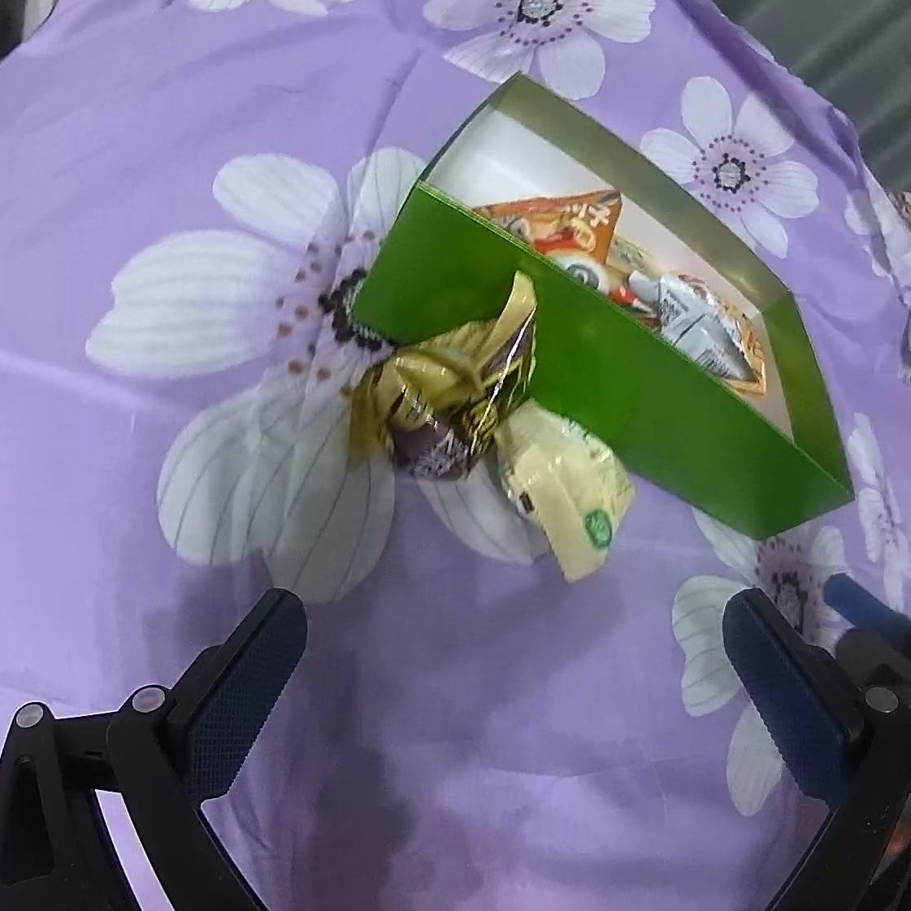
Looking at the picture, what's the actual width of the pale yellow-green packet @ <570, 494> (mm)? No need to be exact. 40
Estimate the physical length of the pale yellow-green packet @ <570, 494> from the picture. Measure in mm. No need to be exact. 57
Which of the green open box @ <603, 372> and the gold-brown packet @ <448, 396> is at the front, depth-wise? gold-brown packet
